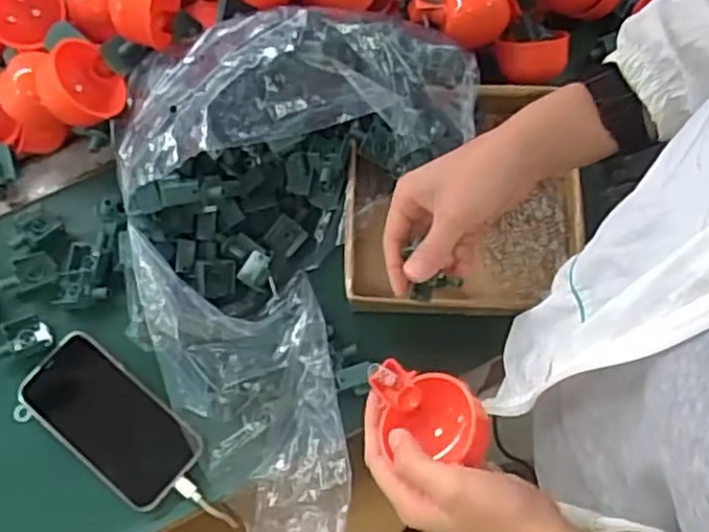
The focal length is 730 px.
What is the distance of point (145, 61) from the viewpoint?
23.83 inches

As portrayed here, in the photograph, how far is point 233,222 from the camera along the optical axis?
2.008ft

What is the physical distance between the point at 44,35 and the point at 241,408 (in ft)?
1.156

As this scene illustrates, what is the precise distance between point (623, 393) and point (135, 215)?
380 millimetres

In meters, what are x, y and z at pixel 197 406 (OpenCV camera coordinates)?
(-0.120, 0.107, 0.561)

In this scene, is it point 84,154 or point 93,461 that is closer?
point 93,461

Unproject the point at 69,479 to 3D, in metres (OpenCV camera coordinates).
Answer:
(-0.225, 0.169, 0.583)

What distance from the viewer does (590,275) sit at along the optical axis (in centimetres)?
41.4

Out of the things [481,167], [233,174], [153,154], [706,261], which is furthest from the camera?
[233,174]

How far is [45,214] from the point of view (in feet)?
2.096

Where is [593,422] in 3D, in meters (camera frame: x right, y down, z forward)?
(0.142, 0.094, 0.428)

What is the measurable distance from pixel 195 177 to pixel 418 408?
262 mm

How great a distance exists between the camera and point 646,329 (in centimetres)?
33.7

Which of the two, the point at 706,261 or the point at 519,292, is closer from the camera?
the point at 706,261

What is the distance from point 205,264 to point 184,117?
119mm

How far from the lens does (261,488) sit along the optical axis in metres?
0.581

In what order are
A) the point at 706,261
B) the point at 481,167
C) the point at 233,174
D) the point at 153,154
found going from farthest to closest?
1. the point at 233,174
2. the point at 153,154
3. the point at 481,167
4. the point at 706,261

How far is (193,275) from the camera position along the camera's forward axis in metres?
0.601

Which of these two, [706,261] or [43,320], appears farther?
[43,320]

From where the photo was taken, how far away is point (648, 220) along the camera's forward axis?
1.110 ft

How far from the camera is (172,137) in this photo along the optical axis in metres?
0.544

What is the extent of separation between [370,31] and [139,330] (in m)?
0.298

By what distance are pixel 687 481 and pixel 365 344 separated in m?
0.335
